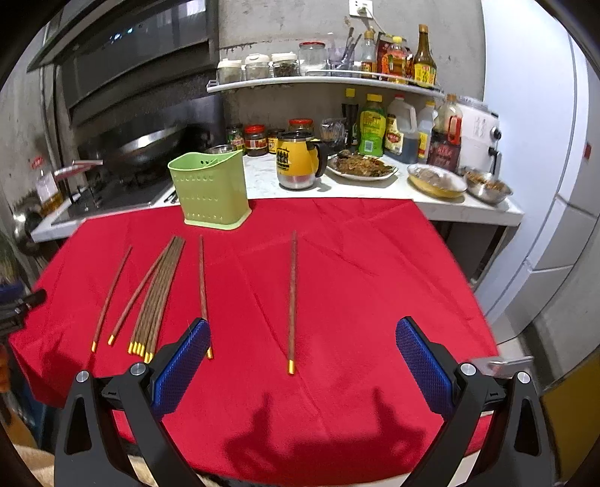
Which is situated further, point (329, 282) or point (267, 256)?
point (267, 256)

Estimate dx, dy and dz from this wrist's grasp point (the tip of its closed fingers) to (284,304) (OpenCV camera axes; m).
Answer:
(-0.025, 0.027, 0.167)

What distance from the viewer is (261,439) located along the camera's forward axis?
0.552ft

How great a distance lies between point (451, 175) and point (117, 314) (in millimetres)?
877

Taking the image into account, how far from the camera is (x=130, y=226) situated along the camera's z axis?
45.8cm

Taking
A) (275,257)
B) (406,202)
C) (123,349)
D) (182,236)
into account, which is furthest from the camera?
(406,202)

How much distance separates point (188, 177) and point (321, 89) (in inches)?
24.40

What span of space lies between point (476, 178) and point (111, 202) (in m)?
1.226

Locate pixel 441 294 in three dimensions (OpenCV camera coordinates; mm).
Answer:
(204, 57, 294)

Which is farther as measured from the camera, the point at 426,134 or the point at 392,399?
the point at 426,134

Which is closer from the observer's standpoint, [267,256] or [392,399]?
[392,399]

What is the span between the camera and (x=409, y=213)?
0.455 m

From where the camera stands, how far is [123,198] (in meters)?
0.582

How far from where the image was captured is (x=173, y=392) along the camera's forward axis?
0.213 feet

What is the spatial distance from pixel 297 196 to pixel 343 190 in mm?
117

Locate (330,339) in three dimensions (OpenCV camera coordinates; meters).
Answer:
(0.032, 0.098, 0.256)

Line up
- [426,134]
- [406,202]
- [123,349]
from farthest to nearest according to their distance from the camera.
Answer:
[426,134]
[406,202]
[123,349]

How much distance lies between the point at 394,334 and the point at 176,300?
0.988ft

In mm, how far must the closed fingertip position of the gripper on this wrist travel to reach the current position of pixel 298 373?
132

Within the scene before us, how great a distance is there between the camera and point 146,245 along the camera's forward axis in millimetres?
398

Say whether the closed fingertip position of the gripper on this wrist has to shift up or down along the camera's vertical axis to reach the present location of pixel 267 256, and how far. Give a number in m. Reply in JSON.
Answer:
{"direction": "up", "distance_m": 0.035}

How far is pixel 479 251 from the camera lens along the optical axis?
742 mm

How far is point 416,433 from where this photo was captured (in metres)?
0.160

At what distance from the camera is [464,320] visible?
0.256 meters

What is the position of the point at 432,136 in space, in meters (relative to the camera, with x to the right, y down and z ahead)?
(0.435, -0.397, 0.609)

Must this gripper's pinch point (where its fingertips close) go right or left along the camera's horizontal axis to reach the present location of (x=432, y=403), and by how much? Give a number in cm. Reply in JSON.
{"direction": "right", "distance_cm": 4.8}

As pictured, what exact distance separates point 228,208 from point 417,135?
701 mm
